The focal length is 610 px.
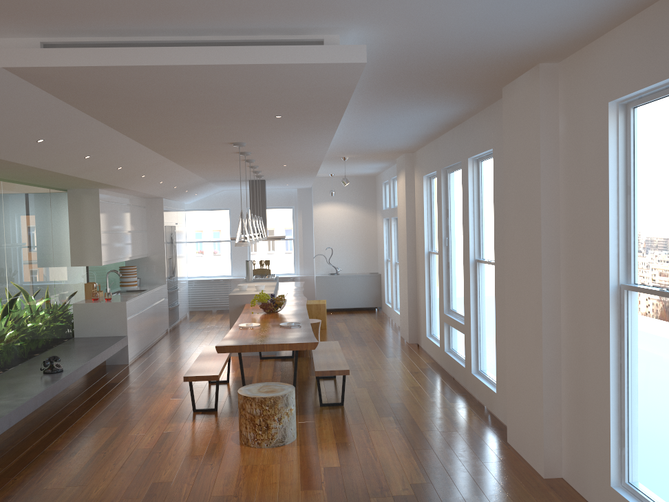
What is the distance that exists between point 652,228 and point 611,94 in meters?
0.76

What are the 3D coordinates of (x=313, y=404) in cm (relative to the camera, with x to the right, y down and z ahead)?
(-20, 147, 585)

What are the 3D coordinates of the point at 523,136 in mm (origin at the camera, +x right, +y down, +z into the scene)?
(1302, -787, 4227)

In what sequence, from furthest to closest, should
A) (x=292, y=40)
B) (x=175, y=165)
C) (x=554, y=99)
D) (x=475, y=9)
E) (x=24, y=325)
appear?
(x=175, y=165), (x=24, y=325), (x=554, y=99), (x=292, y=40), (x=475, y=9)

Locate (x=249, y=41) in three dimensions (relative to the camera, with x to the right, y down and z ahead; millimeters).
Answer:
(-448, -1103, 3223)

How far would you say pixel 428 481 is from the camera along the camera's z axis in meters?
4.03

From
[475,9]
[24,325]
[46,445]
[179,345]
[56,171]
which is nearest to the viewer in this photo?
[475,9]

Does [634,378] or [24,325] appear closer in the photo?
[634,378]

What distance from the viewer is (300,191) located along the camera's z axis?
1290 cm

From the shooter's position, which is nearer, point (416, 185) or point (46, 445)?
point (46, 445)

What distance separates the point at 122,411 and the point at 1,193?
2.45m

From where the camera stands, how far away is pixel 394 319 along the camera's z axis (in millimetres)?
10773

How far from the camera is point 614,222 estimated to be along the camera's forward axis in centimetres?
336

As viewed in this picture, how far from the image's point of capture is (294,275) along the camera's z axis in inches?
517

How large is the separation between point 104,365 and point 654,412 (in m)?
6.57

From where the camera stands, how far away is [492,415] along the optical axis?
5379 mm

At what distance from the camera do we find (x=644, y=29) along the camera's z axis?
298cm

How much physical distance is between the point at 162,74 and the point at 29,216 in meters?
4.20

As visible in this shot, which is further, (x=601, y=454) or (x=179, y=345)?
(x=179, y=345)

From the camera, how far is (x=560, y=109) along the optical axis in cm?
392

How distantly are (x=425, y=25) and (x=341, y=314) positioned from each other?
905 centimetres

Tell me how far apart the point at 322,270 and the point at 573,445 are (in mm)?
8893

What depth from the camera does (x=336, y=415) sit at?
5.49 m
